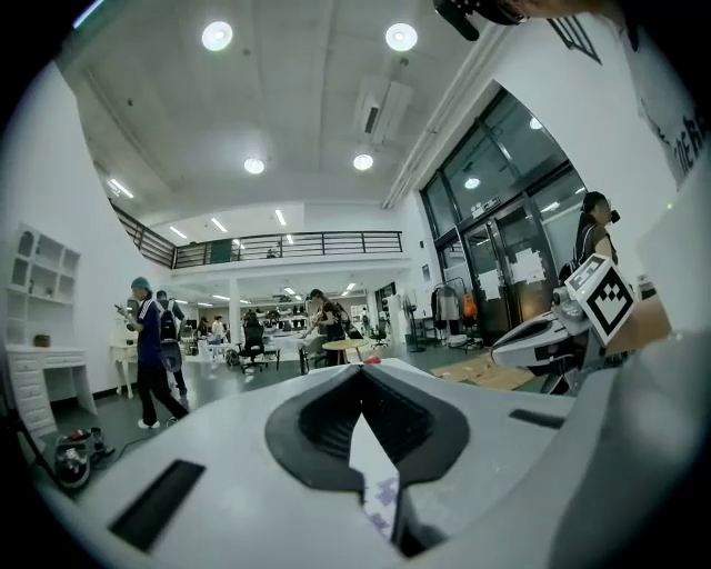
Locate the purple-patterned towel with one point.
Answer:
(377, 480)

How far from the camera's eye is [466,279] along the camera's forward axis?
12.362ft

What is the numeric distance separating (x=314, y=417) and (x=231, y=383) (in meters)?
3.786

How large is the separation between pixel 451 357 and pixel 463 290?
1676 mm

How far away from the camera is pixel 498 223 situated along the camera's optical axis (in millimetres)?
2892

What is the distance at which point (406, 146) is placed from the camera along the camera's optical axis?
3.642 metres

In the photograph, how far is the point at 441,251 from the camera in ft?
14.689

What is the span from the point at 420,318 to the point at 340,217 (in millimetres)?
3940

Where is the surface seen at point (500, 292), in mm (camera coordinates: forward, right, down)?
(2999, 3029, 227)

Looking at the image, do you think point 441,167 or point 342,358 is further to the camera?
point 441,167

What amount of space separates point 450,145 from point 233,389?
6.760 meters

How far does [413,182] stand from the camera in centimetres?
432.8

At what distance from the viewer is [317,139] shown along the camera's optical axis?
3224 mm

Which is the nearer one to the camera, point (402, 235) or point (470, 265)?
point (470, 265)

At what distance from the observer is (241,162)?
3263 mm

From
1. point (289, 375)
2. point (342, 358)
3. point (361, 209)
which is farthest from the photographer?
point (361, 209)

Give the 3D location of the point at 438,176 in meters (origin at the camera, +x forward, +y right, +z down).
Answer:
(3.996, 2.198, -2.966)

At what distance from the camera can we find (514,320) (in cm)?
266.8
